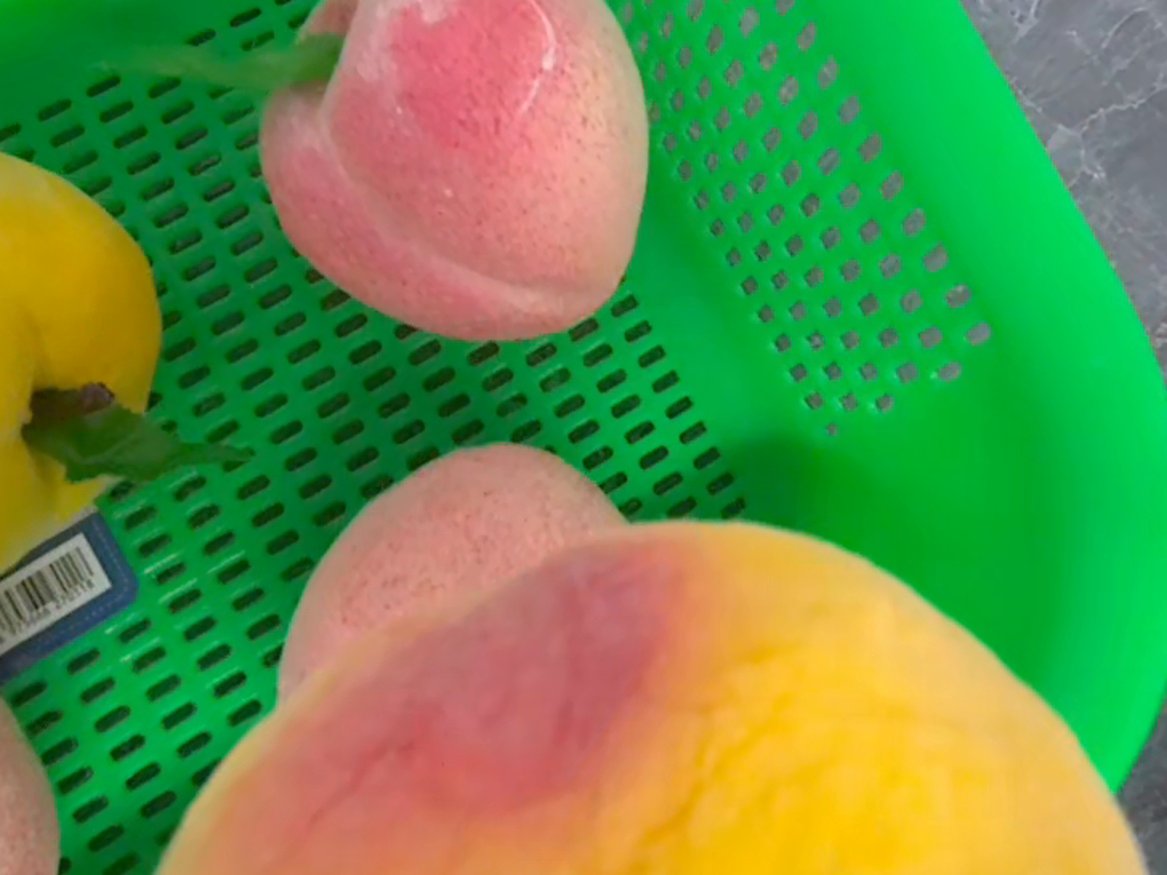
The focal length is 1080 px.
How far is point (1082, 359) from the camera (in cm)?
17.3
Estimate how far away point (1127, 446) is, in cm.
17.1
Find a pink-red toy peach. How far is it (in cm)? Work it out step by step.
Location: (464, 157)
Opposite edges: (337, 65), (638, 216)
Span in the image = sqrt((638 - 337)**2 + (216 - 65)**2) = 337 px
Physical span ~ 5.9 cm
Depth = focal length * physical span / span in the image = 1080 * 5.9 / 337 = 18.9 cm
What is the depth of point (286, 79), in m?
0.202
